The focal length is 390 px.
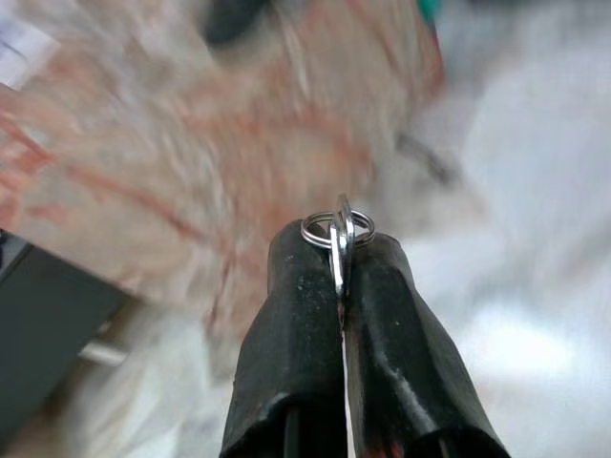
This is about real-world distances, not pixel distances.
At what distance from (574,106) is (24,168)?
1178mm

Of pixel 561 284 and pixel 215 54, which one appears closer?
pixel 215 54

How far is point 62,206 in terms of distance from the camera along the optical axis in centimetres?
56.6

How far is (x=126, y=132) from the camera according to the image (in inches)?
23.30

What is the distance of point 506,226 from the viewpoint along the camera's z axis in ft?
3.039

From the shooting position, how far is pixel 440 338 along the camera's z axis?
0.064 meters

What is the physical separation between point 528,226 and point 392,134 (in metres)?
0.384

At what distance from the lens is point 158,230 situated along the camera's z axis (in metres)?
0.660

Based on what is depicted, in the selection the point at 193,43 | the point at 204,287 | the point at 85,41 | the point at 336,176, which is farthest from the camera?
the point at 336,176

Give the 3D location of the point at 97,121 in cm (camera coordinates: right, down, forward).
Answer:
(-31.3, -16.2, 56.5)

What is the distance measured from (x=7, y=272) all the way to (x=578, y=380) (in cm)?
139.5

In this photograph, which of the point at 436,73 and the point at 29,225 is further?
the point at 436,73

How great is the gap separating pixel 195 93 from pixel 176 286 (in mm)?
341

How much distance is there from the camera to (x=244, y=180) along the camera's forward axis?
73.2 centimetres

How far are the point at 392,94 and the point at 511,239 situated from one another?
44.1 centimetres

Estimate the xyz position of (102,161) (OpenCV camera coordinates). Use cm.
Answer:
(-31.5, -10.6, 58.2)

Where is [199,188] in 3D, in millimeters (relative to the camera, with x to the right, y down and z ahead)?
(-196, -76, 682)

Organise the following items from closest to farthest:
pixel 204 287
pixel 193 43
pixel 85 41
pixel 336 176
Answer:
pixel 85 41
pixel 193 43
pixel 204 287
pixel 336 176

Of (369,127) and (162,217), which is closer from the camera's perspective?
(162,217)

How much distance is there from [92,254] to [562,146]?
1050 mm

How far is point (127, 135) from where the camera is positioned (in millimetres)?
592

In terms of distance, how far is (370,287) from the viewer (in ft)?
0.232

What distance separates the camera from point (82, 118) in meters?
0.552
